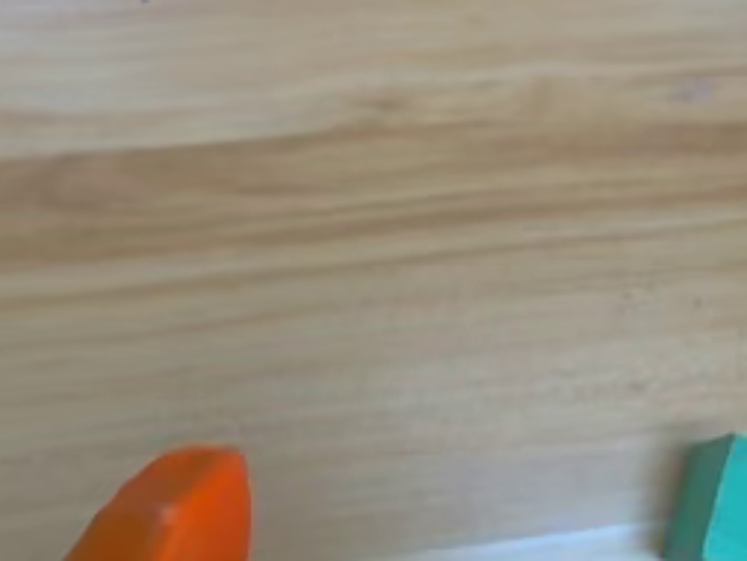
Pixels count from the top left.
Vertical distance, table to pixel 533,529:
0.000 metres.
